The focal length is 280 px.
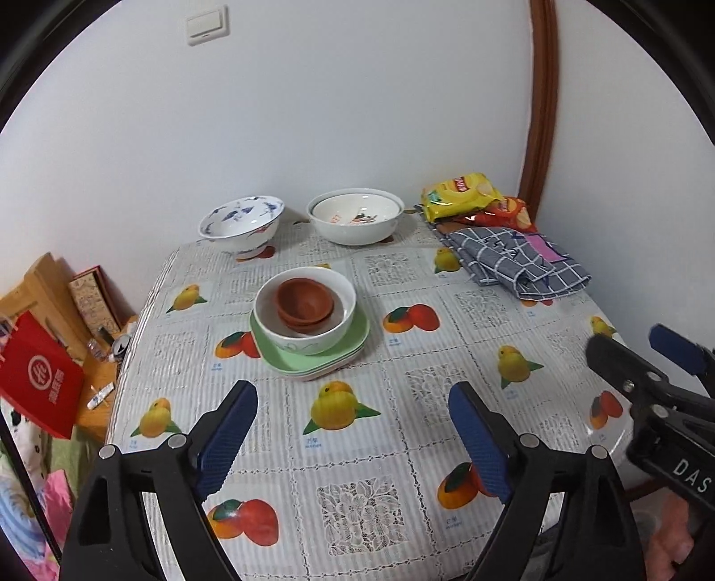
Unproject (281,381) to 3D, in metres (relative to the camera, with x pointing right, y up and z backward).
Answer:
(-0.089, -0.088, -0.328)

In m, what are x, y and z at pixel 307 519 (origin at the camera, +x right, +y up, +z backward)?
(-0.045, -0.203, -0.210)

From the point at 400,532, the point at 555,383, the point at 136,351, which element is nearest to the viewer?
the point at 400,532

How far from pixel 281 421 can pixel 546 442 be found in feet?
1.054

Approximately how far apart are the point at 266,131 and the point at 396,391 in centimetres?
55.2

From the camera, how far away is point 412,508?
21.6 cm

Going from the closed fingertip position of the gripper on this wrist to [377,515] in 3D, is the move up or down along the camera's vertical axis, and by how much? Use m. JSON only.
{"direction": "down", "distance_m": 0.163}

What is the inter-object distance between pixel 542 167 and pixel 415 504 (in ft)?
2.738

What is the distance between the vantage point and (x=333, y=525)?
207mm

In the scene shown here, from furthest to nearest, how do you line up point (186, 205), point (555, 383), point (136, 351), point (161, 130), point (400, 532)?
1. point (186, 205)
2. point (161, 130)
3. point (136, 351)
4. point (555, 383)
5. point (400, 532)

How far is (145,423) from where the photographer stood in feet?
0.884

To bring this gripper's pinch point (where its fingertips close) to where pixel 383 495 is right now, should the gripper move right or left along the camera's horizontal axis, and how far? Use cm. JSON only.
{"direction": "right", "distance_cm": 3.0}

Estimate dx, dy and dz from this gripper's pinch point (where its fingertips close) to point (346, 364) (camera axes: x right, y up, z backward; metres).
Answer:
(-0.009, -0.032, -0.213)

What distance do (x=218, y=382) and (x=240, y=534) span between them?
19.8 centimetres

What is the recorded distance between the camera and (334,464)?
25.3 centimetres

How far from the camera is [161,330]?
1.270ft

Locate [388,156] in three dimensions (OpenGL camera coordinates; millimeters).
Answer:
(81, 358, -562)

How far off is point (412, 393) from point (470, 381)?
7.8 cm

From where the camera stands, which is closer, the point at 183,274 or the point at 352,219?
the point at 183,274

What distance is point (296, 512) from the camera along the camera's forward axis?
0.706ft

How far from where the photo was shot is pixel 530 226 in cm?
50.9

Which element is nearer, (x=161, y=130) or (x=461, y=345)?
(x=461, y=345)

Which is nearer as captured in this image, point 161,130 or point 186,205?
point 161,130

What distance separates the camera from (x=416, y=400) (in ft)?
0.998

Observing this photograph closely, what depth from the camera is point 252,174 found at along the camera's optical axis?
529mm

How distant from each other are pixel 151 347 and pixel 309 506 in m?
0.345

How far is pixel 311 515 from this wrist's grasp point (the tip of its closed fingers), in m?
0.189
